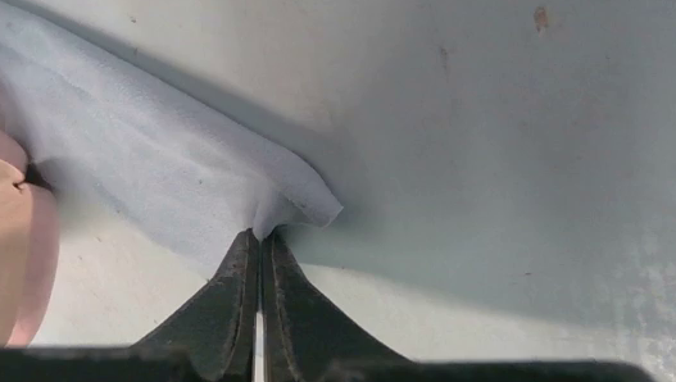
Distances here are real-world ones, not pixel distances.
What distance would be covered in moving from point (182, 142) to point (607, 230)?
98 mm

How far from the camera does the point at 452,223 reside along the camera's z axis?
0.12 metres

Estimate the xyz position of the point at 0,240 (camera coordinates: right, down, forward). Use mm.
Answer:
(-131, 19, 200)

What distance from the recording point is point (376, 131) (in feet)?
0.37

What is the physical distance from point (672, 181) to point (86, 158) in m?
0.16

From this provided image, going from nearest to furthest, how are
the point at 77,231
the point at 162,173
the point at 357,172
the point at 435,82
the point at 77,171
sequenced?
the point at 435,82, the point at 357,172, the point at 162,173, the point at 77,171, the point at 77,231

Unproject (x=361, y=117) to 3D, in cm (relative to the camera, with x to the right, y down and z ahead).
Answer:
(0.4, -1.5, 11.4)

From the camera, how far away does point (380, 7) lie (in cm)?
9.9

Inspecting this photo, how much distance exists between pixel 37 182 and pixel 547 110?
187mm

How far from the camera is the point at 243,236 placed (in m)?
0.14

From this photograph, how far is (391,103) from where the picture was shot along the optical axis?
0.11 m

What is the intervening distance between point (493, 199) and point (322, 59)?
0.04 meters

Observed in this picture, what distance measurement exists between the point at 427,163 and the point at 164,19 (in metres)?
0.07

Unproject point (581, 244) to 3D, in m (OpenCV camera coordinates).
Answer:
(0.043, 0.010, 0.106)

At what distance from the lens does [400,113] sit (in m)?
0.11

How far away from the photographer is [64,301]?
261 mm

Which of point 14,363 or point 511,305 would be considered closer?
point 14,363

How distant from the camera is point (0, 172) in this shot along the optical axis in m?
0.19

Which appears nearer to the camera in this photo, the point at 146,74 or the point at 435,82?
the point at 435,82

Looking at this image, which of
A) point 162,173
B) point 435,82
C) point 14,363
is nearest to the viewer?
point 14,363

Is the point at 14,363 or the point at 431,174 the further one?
the point at 431,174

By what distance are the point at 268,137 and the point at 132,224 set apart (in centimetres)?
8.1

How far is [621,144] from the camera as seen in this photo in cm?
9.3
